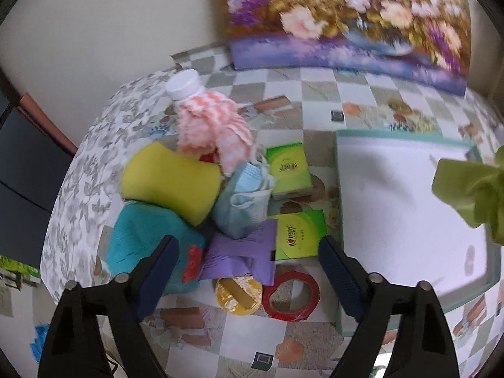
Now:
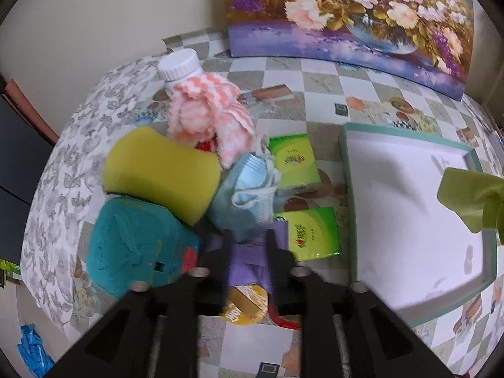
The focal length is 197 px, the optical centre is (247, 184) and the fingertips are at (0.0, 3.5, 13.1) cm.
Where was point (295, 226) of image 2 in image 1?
[287, 227]
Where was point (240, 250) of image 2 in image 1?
[235, 244]
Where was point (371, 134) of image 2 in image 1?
[364, 138]
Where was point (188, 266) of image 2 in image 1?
[192, 261]
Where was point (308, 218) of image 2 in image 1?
[299, 220]
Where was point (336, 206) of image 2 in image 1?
[328, 209]
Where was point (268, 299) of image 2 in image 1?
[262, 292]
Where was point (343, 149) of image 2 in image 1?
[336, 155]
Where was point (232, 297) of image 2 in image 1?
[231, 288]
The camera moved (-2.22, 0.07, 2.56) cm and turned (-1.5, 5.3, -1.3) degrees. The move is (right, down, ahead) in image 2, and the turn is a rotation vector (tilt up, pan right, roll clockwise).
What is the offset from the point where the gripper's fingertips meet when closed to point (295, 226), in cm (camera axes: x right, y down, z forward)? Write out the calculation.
Match in image 1: (287, 227)
Lens distortion: small
With the camera's turn undone = (287, 227) rotated by (1.5, -5.3, 1.3) degrees = (267, 222)
Parallax in x = 267 - 295 = -28 px
Pixels from centre = 267 - 247 = 20 px
Depth = (focal length * move right - pixels from centre * move ahead) / parallax = (197 * (-2.22) - 20 * 2.56) / (-28) = (-437.34 - 51.2) / (-28) = -488.54 / (-28) = 17.4 cm
Right of the camera ~ 4.5 cm
Down from the camera ~ 3.9 cm
From the fingertips = (right, down, depth) - fingertips = (4.5, 3.9, 17.4) - (0.0, 3.5, 13.1) = (4.5, 0.4, 4.3) cm
Would the fingertips close on that exact spot? no
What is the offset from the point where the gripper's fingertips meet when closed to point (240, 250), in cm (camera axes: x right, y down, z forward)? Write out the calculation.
Match in image 1: (235, 244)
Lens distortion: small
With the camera's turn undone = (235, 244) rotated by (1.5, -5.3, 1.3) degrees = (215, 238)
Parallax in x = 215 - 240 = -25 px
Pixels from centre = 215 - 247 = -32 px
Depth = (focal length * move right - pixels from centre * move ahead) / parallax = (197 * (-2.22) - (-32) * 2.56) / (-25) = (-437.34 - (-81.92)) / (-25) = -355.42 / (-25) = 14.2 cm
Right of the camera = (x - centre x) * depth / focal length = (240 - 247) * 14.2 / 197 = -0.5 cm
Down from the camera = (y - centre y) * depth / focal length = (250 - 184) * 14.2 / 197 = 4.8 cm
From the fingertips = (right, down, depth) - fingertips = (-0.5, 4.8, 14.2) - (0.0, 3.5, 13.1) = (-0.5, 1.3, 1.1) cm
Would the fingertips close on that exact spot? maybe
